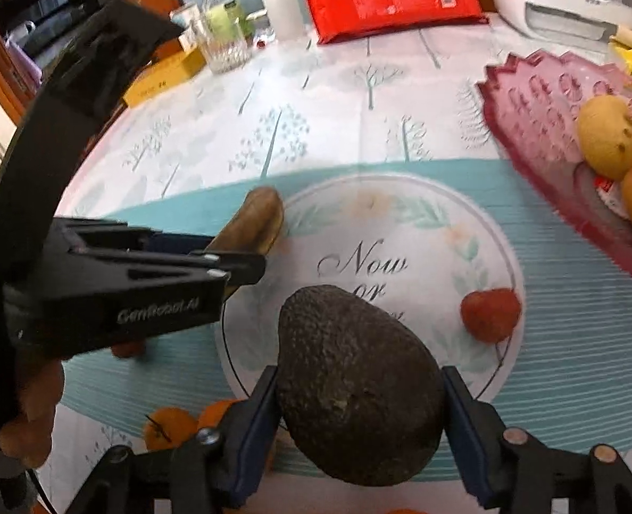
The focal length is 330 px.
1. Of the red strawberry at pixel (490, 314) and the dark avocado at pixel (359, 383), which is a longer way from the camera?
The red strawberry.
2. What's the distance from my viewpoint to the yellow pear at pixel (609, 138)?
15.1 cm.
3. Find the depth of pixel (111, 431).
19.3 cm.
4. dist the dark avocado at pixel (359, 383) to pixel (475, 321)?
9.4 cm.
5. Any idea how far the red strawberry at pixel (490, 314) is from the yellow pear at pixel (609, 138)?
17.2 cm.
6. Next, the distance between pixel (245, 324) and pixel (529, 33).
57.7 cm.
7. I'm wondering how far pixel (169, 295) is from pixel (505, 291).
15.2 cm.
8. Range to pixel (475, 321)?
14.6 cm.
